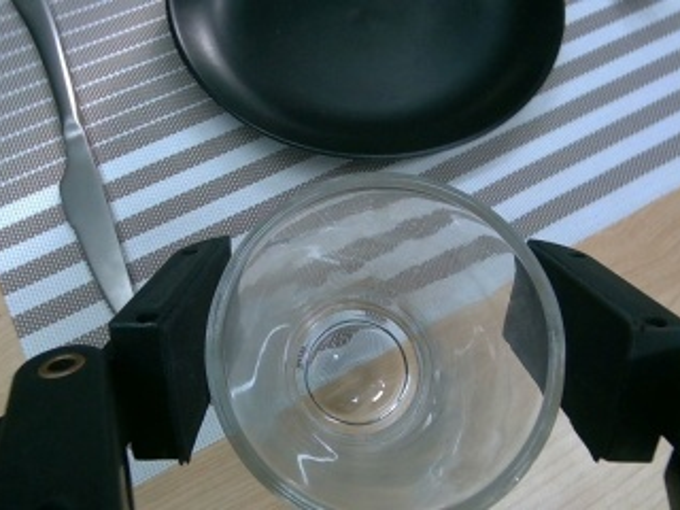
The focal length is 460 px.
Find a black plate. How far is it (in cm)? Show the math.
Pixel: (387, 79)
Opposite edges: (196, 78), (545, 78)
Apparent size = 545 − 196 = 349 px
Physical size ≈ 17.6 cm
Distance from the camera = focal length × physical size ÷ apparent size = 460 × 17.6 ÷ 349 = 23.2 cm
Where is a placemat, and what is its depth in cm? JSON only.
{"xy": [657, 100], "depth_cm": 26.2}
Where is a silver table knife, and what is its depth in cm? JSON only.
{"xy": [83, 202], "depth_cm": 22.7}
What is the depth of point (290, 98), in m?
0.24
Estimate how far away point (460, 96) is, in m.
0.24
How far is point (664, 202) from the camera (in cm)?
24.3
